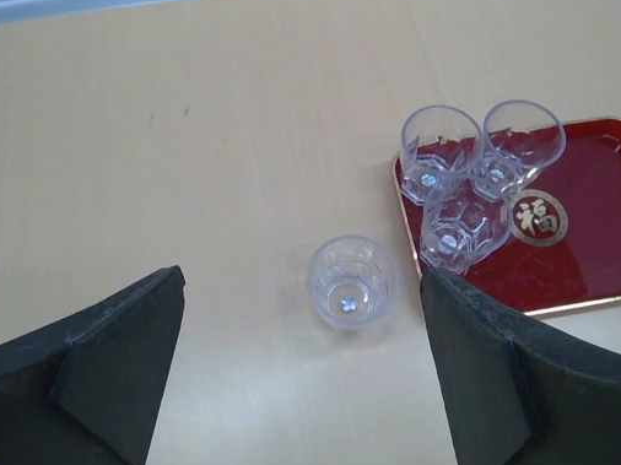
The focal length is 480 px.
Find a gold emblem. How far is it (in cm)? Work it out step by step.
Location: (540, 226)
Opposite edges: (514, 218), (567, 218)
Apparent size = 567 - 514 = 53 px
Actual size ≈ 4.6 cm
Distance from the camera = focal length · actual size / apparent size = 480 · 4.6 / 53 = 41.7 cm
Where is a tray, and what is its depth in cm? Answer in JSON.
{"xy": [619, 241], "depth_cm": 40.9}
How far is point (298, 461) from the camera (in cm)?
34.0
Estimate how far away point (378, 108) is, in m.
0.467
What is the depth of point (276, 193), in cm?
42.9
